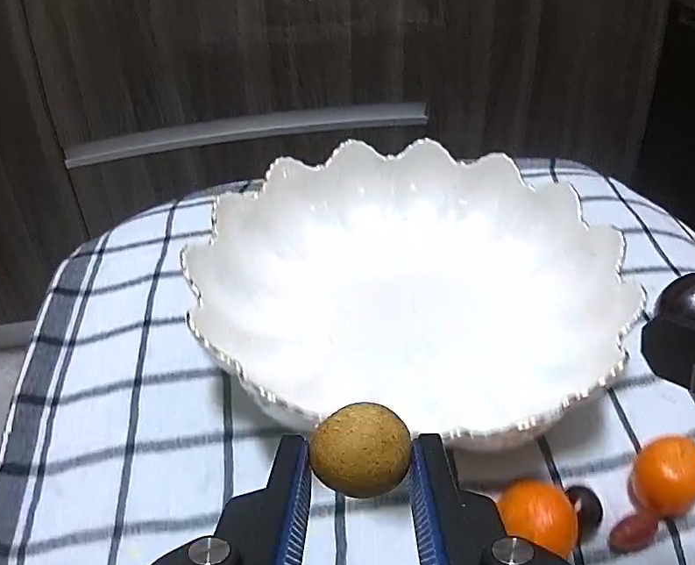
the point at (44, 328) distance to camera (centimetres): 35
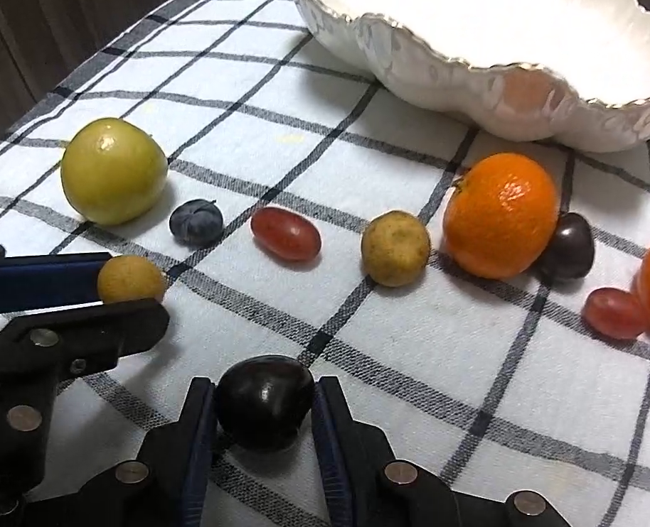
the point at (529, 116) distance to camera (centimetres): 16
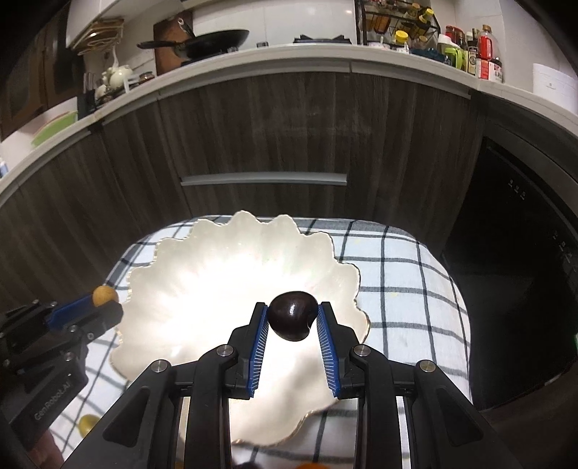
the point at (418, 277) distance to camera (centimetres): 27
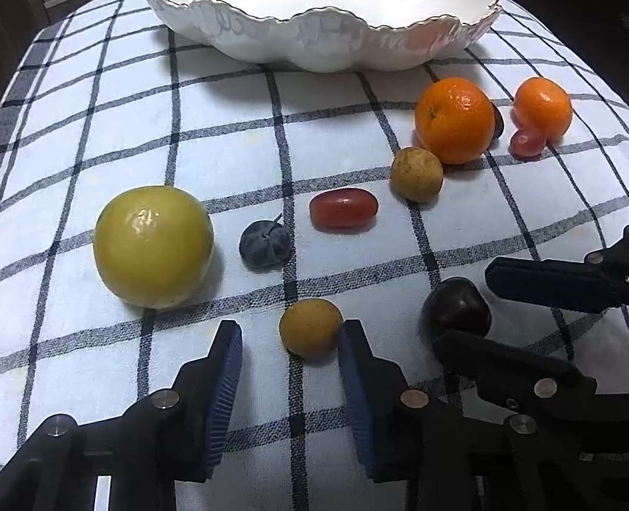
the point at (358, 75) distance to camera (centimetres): 22
